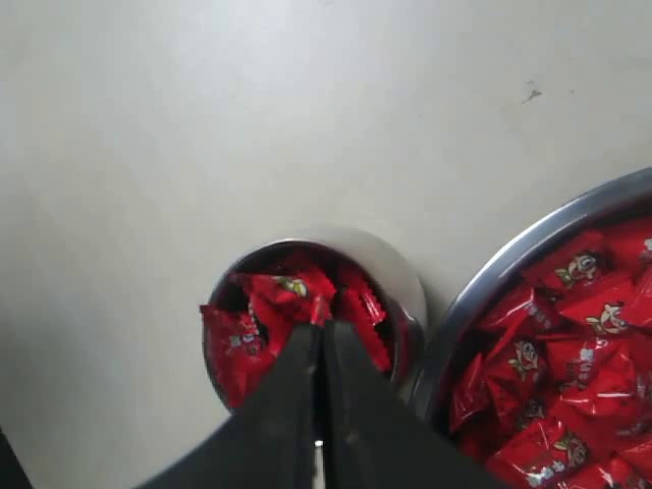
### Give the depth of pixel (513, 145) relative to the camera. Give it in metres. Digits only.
0.218

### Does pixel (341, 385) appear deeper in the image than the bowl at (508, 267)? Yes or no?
no

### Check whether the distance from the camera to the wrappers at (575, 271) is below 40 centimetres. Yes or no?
yes

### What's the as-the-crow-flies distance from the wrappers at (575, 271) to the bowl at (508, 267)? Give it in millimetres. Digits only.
27

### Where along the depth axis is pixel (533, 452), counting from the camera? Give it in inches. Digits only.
7.3

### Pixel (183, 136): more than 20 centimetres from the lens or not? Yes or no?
yes

